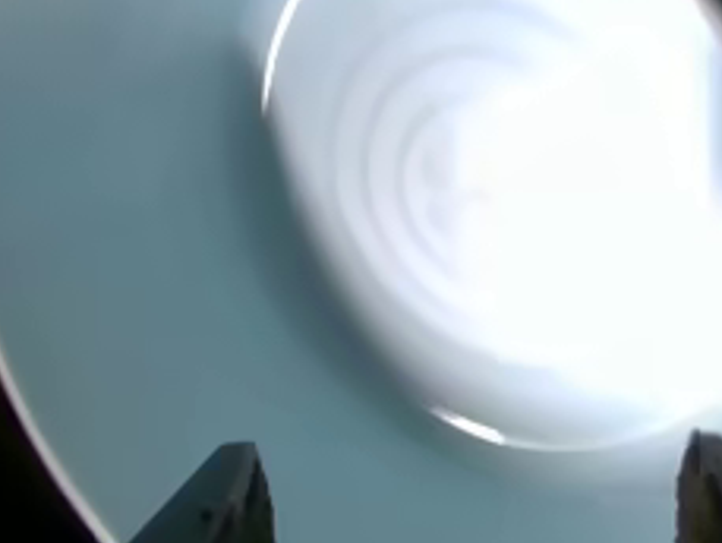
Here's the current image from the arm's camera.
camera depth of pixel [392, 513]: 16.1 centimeters.
closest between pixel [584, 86] and pixel [499, 430]: Pixel [584, 86].
sensor-to-pixel [395, 323] distance: 17.1 centimeters.
